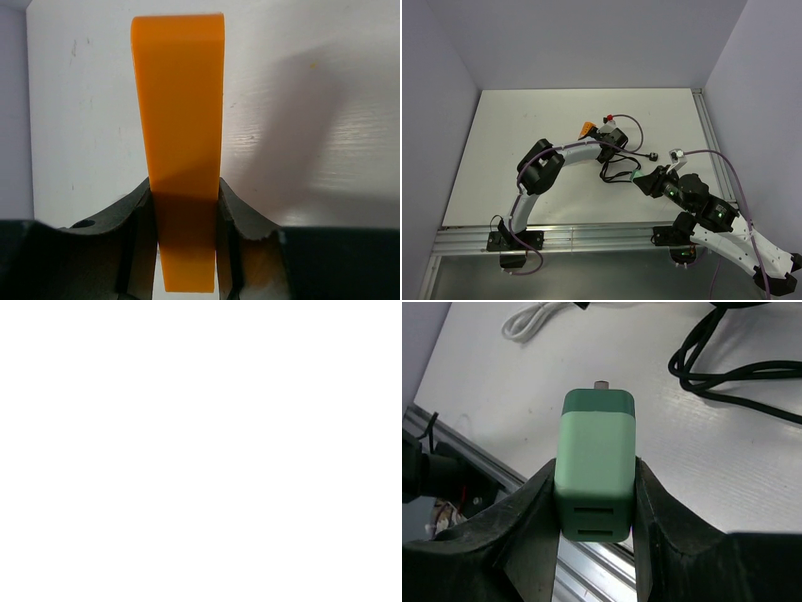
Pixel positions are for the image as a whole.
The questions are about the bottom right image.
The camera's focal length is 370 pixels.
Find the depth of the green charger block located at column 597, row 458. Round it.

About 0.12 m.

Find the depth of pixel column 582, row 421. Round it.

About 0.13 m.

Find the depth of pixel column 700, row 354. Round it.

About 0.36 m.

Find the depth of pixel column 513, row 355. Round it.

About 0.58 m.

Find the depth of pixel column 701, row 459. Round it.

About 0.34 m.

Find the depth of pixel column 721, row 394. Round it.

About 0.33 m.

